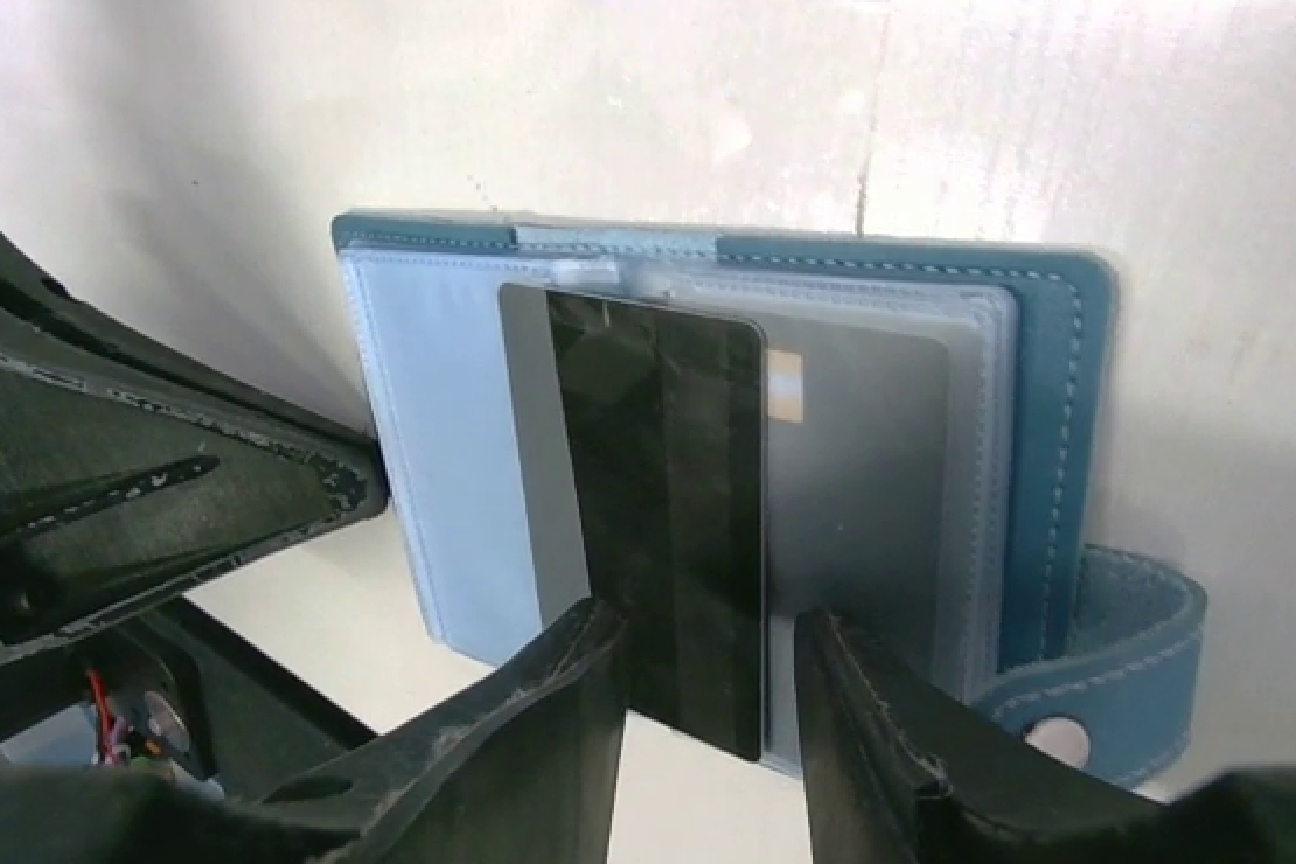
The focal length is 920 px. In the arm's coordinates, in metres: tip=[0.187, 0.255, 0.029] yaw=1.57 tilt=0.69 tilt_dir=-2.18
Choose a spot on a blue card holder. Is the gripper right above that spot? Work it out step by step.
Blue card holder: at (440, 358)
Going straight down, the gripper lands at: (749, 587)
Offset right in the image ≈ -0.072 m
Offset up in the image ≈ 0.027 m
Image right, in the arm's axes = (cos(yaw), sin(yaw)) = (cos(1.57), sin(1.57)) = (0.001, 1.000)
Image up, in the arm's axes = (-sin(yaw), cos(yaw)) = (-1.000, 0.001)
Move = offset right × image right + offset up × image up = -0.072 × (0.001, 1.000) + 0.027 × (-1.000, 0.001) = (-0.027, -0.072) m
New position = tip + move = (0.187, 0.255) + (-0.027, -0.072) = (0.160, 0.183) m
Length of the move = √((-0.027)² + (-0.072)²) = 0.077 m
Lined up (within 0.02 m)? 0.077 ≥ 0.02, so no
